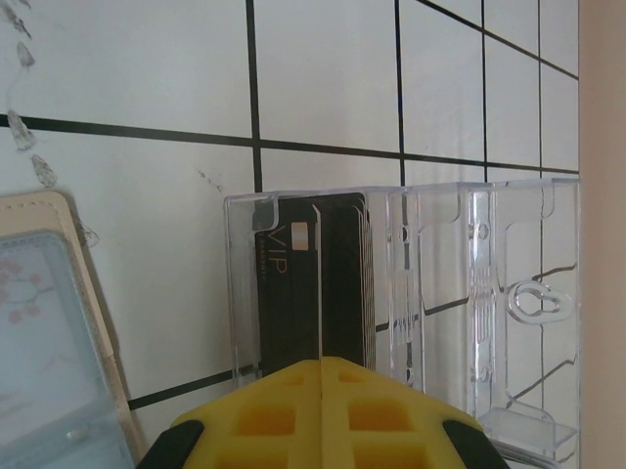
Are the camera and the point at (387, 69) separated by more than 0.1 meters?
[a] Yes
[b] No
a
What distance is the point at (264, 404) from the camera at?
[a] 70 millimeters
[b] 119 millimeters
a
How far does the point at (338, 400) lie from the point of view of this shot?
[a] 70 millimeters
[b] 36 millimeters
a
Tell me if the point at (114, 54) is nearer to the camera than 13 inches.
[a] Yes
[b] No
a
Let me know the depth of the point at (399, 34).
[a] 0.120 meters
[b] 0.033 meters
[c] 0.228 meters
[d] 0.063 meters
c
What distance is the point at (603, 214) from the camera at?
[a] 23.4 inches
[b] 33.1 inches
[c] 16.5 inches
c
